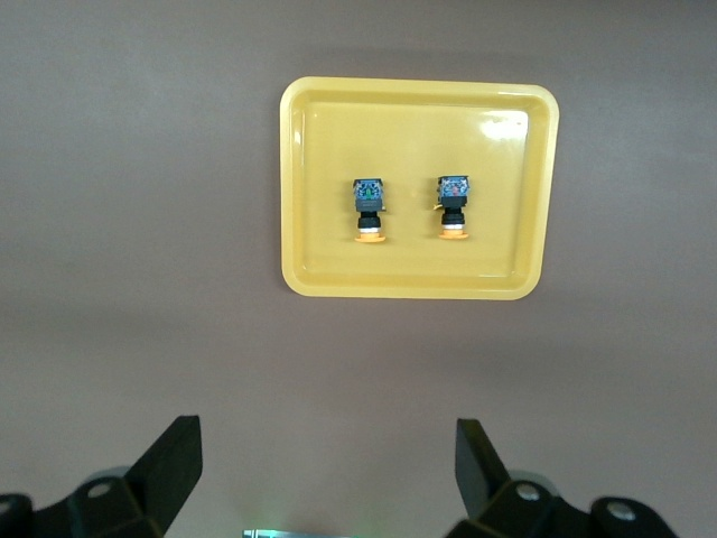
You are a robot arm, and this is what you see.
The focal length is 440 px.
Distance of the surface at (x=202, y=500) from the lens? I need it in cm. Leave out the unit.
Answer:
64.9
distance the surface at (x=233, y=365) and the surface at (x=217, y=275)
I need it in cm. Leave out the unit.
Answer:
13.0
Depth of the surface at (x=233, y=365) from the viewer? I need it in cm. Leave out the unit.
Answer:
60.3
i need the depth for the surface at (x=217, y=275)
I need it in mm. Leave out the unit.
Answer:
575
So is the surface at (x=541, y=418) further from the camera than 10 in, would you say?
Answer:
yes
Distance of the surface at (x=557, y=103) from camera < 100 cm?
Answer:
yes
